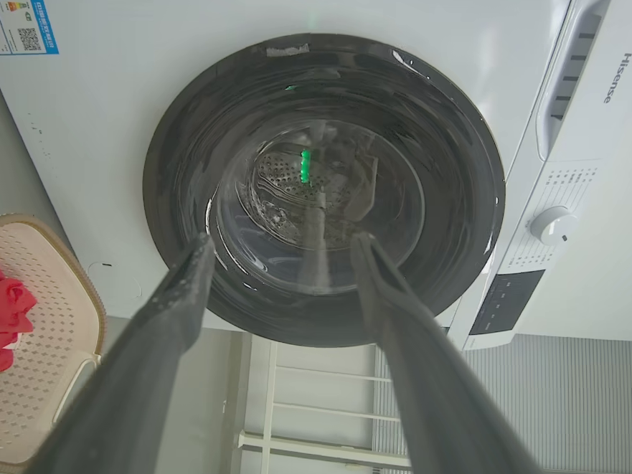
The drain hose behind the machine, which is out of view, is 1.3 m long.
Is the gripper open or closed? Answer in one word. Open
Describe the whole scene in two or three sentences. A white Hisense front-loading washing machine with a dark round door fills most of the view, and it appears turned sideways in the picture. A pale perforated basket holding something red sits at the left edge. Two grey gripper fingers reach in from the bottom, with a white rack-like frame visible beyond them.
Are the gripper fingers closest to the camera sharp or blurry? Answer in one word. Blurry
Which is farther away in this picture, the basket located at (x=47, y=290) or the point at (x=95, y=28)? Tell me briefly. Looks like the basket located at (x=47, y=290).
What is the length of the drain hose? The drain hose is 1.3 m long.
how far apart the point at (x=116, y=249) and the basket located at (x=47, y=290)
Round it. Tell me briefly. 14 cm
